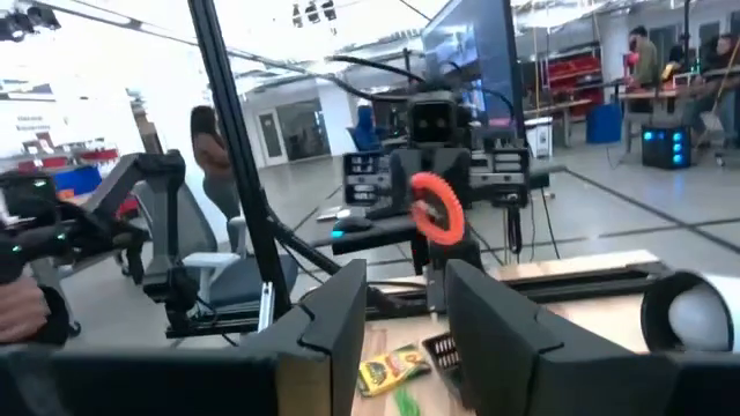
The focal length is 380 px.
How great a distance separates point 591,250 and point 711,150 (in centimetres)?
310.0

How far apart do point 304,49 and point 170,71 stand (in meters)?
1.656

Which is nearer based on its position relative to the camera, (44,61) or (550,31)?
(44,61)

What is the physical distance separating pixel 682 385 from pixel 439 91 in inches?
14.93

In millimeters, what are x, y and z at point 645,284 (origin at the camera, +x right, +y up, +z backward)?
(487, -133, -660)

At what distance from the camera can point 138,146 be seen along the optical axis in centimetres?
463.8

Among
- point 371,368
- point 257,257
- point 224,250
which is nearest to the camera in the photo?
point 371,368

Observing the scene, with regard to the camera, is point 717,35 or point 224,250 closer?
point 224,250

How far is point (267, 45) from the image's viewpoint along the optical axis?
4.925 m

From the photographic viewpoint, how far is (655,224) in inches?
115.20

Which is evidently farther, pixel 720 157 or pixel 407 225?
pixel 720 157

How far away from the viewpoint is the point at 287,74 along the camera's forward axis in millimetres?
5129

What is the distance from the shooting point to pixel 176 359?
3.5cm

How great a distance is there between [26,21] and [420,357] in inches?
215.00

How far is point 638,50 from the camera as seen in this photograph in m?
4.914

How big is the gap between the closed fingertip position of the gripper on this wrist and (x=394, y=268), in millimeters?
2897

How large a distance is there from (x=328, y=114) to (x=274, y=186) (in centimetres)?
125.9

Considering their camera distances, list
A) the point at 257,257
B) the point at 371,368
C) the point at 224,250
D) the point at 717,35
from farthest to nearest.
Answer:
the point at 717,35 → the point at 224,250 → the point at 257,257 → the point at 371,368

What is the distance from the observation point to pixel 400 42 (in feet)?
16.077

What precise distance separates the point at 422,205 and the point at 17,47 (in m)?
5.791

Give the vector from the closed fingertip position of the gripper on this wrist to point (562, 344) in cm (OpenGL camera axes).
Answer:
(2.0, -0.3, 5.0)

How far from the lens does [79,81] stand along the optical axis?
4348 mm

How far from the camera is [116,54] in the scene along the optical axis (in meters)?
4.317

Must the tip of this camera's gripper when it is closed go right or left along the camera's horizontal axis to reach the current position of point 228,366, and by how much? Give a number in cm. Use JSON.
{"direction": "left", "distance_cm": 2.4}

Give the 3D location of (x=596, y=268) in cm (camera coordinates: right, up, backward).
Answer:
(45.2, -11.8, -75.0)

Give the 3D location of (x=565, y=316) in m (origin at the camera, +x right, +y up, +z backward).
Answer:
(0.336, -0.183, -0.645)

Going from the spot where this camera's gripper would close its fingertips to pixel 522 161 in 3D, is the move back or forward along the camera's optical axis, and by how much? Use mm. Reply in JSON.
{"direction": "forward", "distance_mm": 242}
